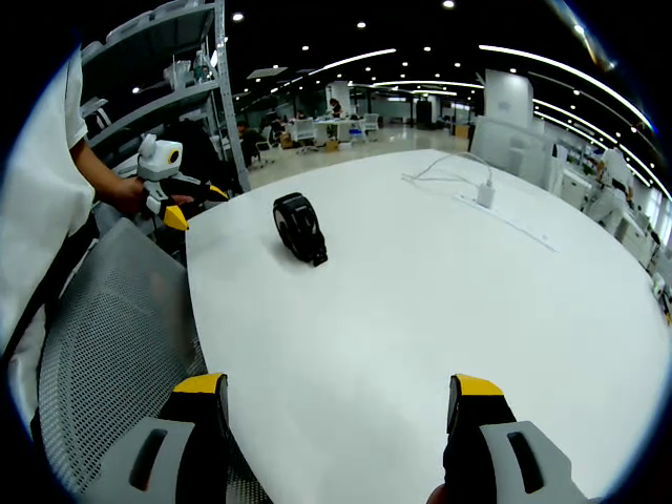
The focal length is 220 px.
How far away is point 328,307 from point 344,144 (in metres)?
4.236

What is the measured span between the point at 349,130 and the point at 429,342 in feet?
14.679

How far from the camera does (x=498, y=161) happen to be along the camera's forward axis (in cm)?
76.9

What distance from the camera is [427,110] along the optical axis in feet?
14.413

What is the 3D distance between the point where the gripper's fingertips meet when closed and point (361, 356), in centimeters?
7.1

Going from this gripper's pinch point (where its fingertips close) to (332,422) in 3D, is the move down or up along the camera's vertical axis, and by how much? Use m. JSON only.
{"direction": "down", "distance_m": 0.063}

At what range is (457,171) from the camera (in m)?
0.554

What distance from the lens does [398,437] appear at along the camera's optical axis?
0.131 m

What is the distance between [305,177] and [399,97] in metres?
5.823

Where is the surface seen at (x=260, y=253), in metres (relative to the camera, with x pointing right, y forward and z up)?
(-0.121, 0.331, 0.021)

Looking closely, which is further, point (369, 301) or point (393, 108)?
point (393, 108)

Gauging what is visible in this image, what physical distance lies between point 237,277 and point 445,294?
271mm

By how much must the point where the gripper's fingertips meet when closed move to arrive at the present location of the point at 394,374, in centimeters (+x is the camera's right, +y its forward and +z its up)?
(4.4, 4.9, -3.2)

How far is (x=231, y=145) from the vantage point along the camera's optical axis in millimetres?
922

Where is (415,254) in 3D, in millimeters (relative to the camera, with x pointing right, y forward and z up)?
(104, 290, 17)

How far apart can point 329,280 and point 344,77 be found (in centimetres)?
625.5

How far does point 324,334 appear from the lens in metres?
0.213

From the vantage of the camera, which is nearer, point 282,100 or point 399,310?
point 399,310

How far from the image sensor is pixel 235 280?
28.5 centimetres

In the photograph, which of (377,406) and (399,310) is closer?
(377,406)

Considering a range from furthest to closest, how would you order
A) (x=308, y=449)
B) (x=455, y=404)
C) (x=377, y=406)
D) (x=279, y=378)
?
(x=279, y=378) > (x=377, y=406) > (x=308, y=449) > (x=455, y=404)

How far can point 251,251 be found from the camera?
1.108 ft

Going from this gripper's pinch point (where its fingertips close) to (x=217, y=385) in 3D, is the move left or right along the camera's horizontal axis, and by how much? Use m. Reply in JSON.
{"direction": "left", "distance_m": 0.062}

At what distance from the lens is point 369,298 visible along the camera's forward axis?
0.242 metres

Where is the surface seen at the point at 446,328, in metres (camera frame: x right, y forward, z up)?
(0.109, 0.201, -0.062)

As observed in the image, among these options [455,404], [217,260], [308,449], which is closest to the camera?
[455,404]

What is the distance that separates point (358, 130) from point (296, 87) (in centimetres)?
240.3
